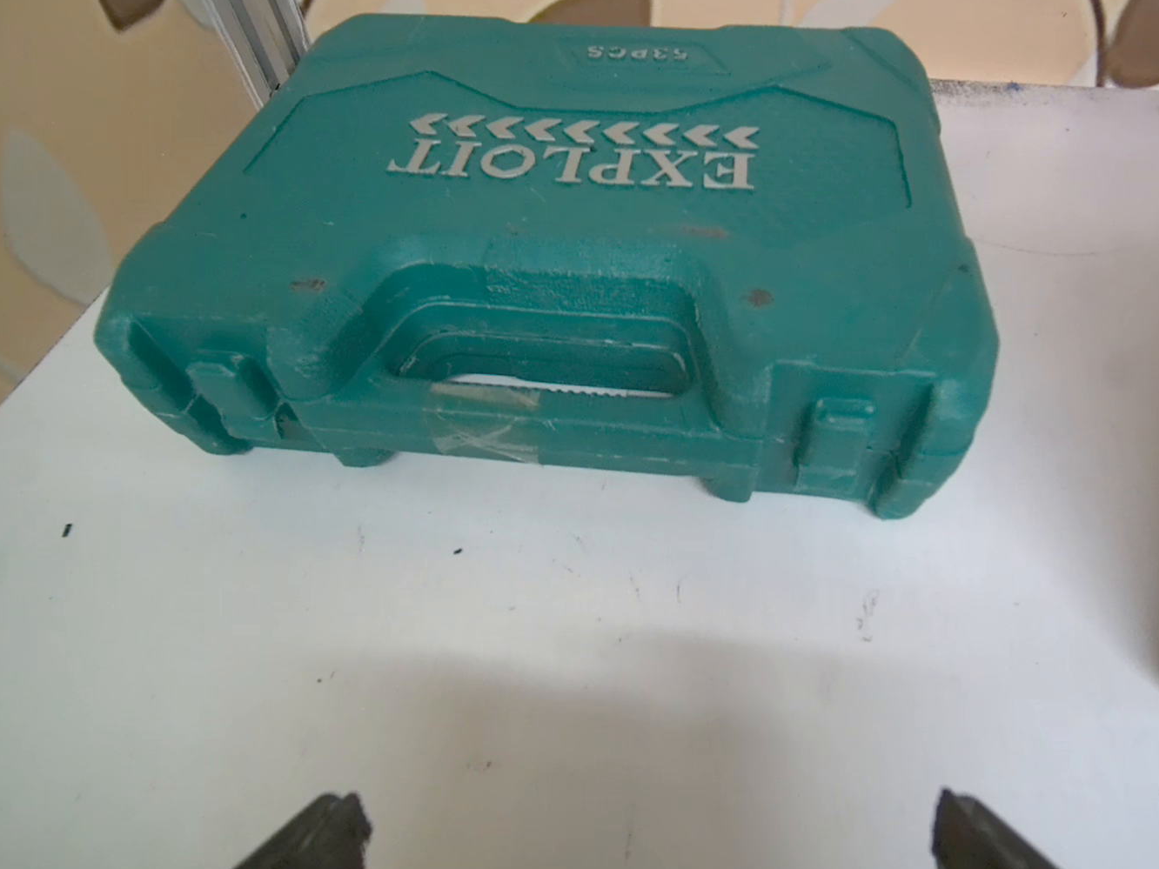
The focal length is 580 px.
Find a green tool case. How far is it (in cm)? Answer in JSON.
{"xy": [554, 245], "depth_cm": 16.5}
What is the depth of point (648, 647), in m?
0.160
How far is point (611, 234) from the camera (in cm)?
16.5
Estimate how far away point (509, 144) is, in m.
0.191
